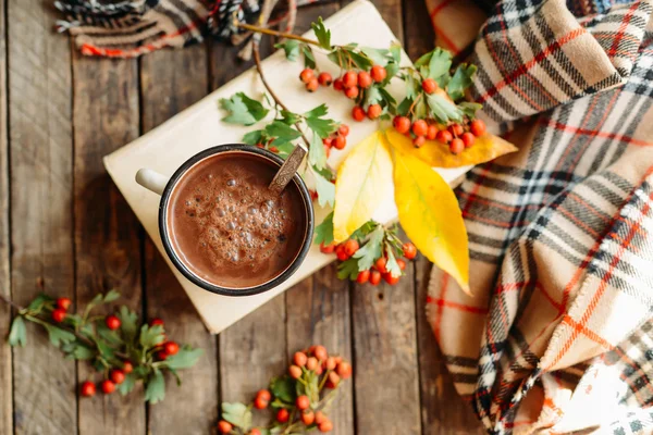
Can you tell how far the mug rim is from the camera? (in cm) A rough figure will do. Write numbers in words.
fifty-one centimetres

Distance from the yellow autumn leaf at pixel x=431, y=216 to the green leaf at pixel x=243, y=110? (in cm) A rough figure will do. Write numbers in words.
thirteen centimetres

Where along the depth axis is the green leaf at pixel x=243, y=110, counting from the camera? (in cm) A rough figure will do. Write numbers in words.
fifty-seven centimetres

